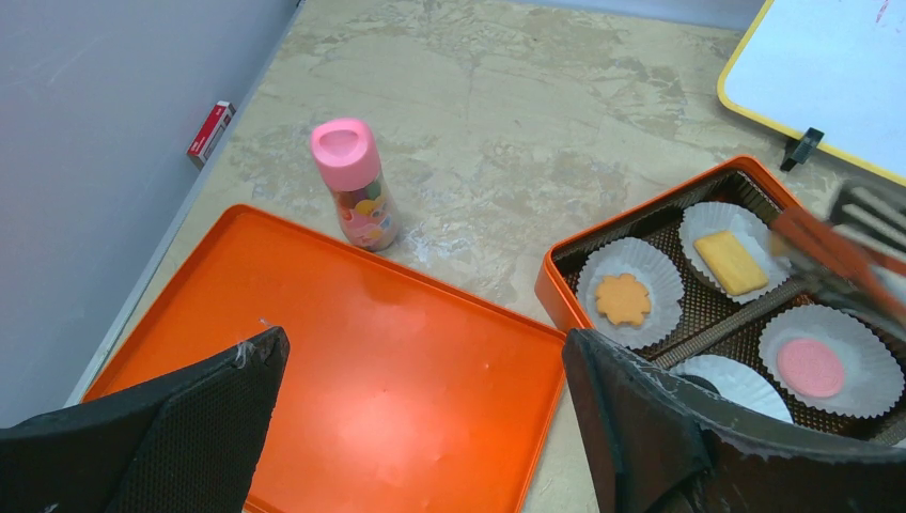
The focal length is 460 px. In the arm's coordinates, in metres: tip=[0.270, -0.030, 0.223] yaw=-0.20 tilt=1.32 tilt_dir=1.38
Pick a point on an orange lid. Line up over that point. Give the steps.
Orange lid: at (420, 390)
Going straight down, the gripper lands at: (453, 431)
Offset right in the image ≈ -0.025 m
Offset up in the image ≈ 0.030 m
Image right, in the arm's axes = (cos(yaw), sin(yaw)) = (cos(-0.20), sin(-0.20)) = (0.980, -0.199)
Image up, in the arm's axes = (-sin(yaw), cos(yaw)) = (0.199, 0.980)
Move = offset right × image right + offset up × image up = -0.025 × (0.980, -0.199) + 0.030 × (0.199, 0.980) = (-0.019, 0.034) m
Target = tip + move = (0.270, -0.030) + (-0.019, 0.034) = (0.251, 0.004) m
Length of the move = √((-0.019)² + 0.034²) = 0.039 m
Lined up already (within 0.02 m)? 0.039 ≥ 0.02, so no
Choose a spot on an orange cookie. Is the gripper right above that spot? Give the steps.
Orange cookie: at (624, 304)
Going straight down, the gripper lands at: (453, 431)
Offset right in the image ≈ 0.132 m
Offset up in the image ≈ 0.091 m
Image right, in the arm's axes = (cos(yaw), sin(yaw)) = (cos(-0.20), sin(-0.20)) = (0.980, -0.199)
Image up, in the arm's axes = (-sin(yaw), cos(yaw)) = (0.199, 0.980)
Move = offset right × image right + offset up × image up = 0.132 × (0.980, -0.199) + 0.091 × (0.199, 0.980) = (0.147, 0.063) m
Target = tip + move = (0.270, -0.030) + (0.147, 0.063) = (0.417, 0.033) m
Length of the move = √(0.147² + 0.063²) = 0.160 m
Lined up (within 0.02 m)? 0.160 ≥ 0.02, so no
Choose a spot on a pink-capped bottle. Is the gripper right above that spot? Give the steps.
Pink-capped bottle: at (344, 149)
Going straight down, the gripper lands at: (453, 431)
Offset right in the image ≈ -0.068 m
Offset up in the image ≈ 0.156 m
Image right, in the arm's axes = (cos(yaw), sin(yaw)) = (cos(-0.20), sin(-0.20)) = (0.980, -0.199)
Image up, in the arm's axes = (-sin(yaw), cos(yaw)) = (0.199, 0.980)
Move = offset right × image right + offset up × image up = -0.068 × (0.980, -0.199) + 0.156 × (0.199, 0.980) = (-0.036, 0.166) m
Target = tip + move = (0.270, -0.030) + (-0.036, 0.166) = (0.234, 0.136) m
Length of the move = √((-0.036)² + 0.166²) = 0.170 m
Lined up (within 0.02 m)? 0.170 ≥ 0.02, so no
